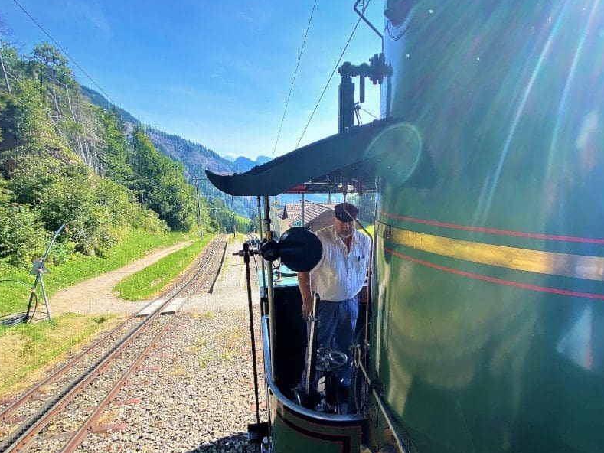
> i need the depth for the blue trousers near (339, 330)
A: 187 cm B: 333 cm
B
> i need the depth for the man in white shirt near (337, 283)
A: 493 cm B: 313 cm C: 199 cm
B
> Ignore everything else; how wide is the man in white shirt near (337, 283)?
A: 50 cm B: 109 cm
A
